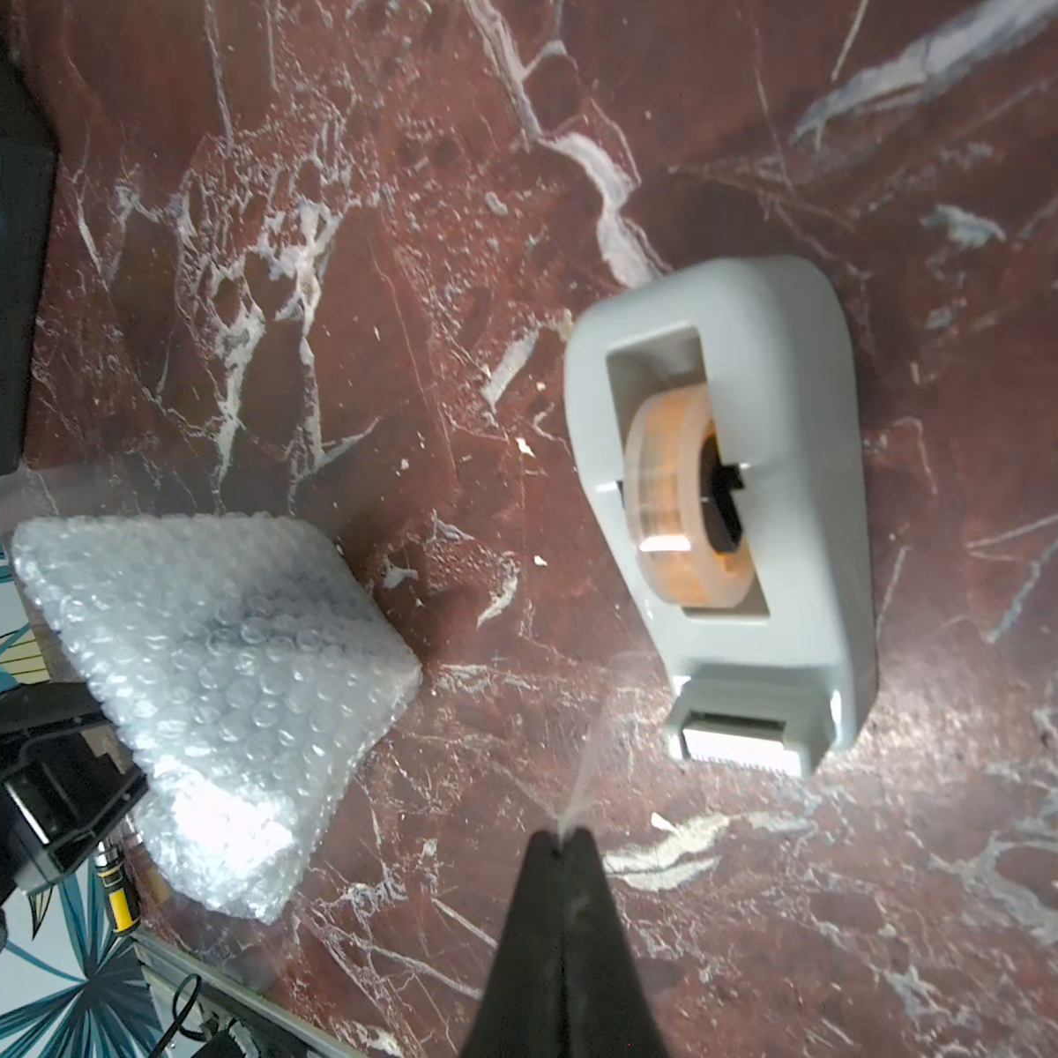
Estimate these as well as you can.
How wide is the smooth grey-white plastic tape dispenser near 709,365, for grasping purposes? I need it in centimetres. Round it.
Around 7 centimetres
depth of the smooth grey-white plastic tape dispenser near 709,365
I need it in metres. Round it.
Around 0.13 metres
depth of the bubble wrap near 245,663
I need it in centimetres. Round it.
Around 21 centimetres
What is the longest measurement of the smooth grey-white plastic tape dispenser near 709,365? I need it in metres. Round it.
Around 0.11 metres
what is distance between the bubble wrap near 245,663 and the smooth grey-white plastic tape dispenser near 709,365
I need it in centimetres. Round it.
Around 18 centimetres
